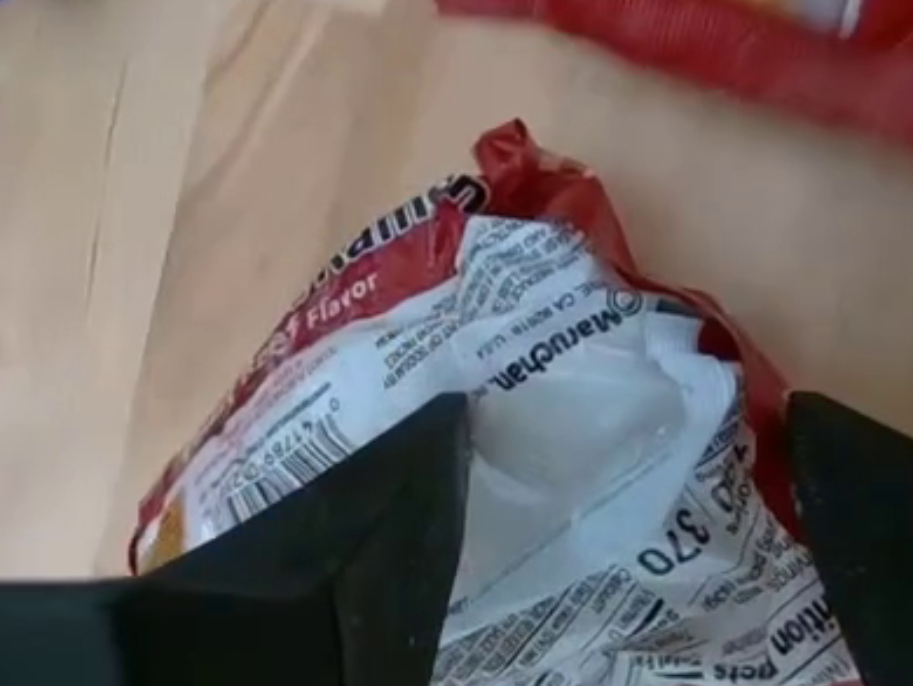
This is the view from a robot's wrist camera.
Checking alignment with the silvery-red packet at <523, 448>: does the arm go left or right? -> left
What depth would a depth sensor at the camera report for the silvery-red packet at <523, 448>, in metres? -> 0.103
